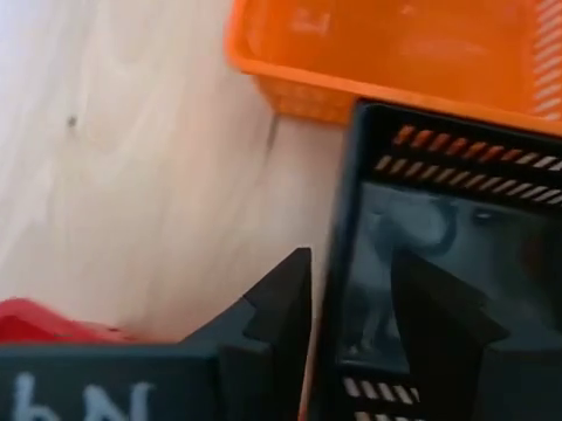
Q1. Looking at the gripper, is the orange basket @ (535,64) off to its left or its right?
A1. Right

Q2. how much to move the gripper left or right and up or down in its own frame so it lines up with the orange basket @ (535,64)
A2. 10.0 centimetres to the right, then 5.8 centimetres up

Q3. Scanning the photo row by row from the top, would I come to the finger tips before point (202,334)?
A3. Yes

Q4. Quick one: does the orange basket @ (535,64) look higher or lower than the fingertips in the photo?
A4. Higher

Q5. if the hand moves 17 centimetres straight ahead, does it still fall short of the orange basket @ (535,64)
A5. No

